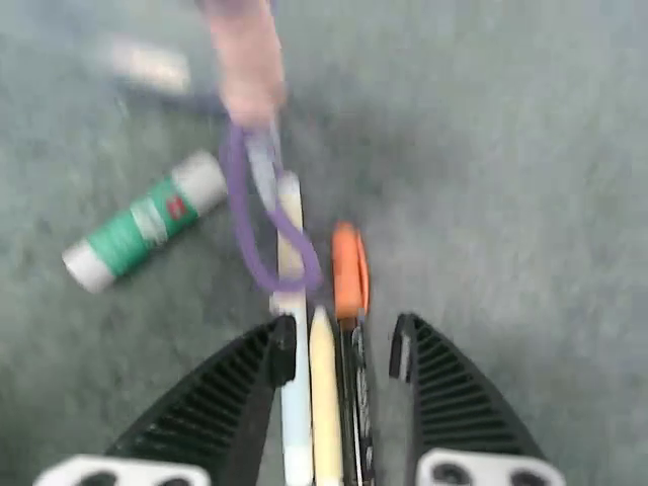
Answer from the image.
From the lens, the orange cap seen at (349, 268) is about 212 mm away.
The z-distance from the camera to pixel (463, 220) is 235 mm.
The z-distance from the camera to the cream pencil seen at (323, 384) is 193 mm.
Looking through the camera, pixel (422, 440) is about 83 mm away.
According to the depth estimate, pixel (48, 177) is 236 mm from the camera.
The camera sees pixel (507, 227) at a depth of 234 mm.
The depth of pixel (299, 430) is 185 mm.
